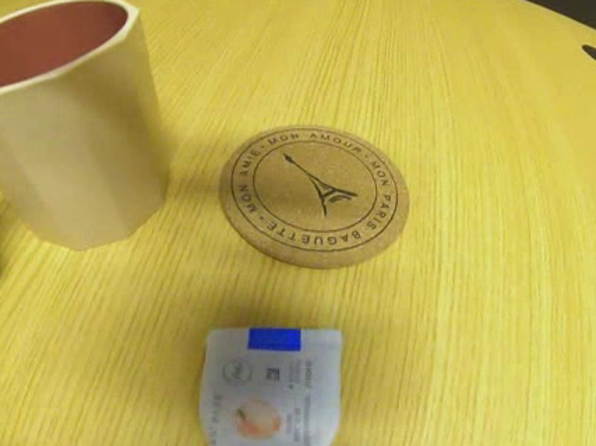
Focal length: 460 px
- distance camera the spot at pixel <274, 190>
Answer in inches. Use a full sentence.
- The distance between the lens and the spot at pixel <274, 190> is 8.2 in.
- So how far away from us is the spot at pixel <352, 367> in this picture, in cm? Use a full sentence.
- In camera coordinates, the spot at pixel <352, 367> has a depth of 15.9 cm.
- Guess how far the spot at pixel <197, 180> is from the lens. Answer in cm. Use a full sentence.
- The estimated depth of the spot at pixel <197, 180> from the camera is 21.0 cm.
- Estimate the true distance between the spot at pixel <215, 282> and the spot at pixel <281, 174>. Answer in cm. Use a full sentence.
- The Euclidean distance from the spot at pixel <215, 282> to the spot at pixel <281, 174> measures 7.0 cm.
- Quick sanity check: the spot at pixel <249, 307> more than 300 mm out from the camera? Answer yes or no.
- No
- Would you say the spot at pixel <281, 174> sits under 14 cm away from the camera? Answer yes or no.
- No
